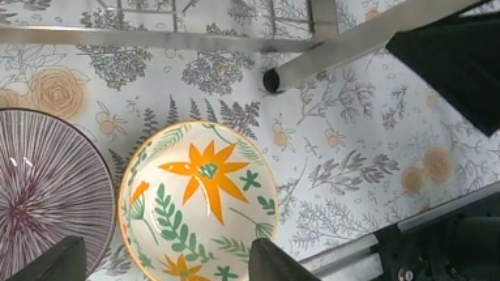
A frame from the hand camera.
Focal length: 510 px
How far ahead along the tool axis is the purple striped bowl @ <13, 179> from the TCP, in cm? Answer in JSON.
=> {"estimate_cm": 13}
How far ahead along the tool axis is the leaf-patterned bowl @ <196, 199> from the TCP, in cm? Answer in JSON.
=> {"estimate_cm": 17}
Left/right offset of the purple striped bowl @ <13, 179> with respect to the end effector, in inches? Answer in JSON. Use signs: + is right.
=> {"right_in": -4}
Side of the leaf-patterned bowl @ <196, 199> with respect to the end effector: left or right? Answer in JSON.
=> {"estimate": "right"}
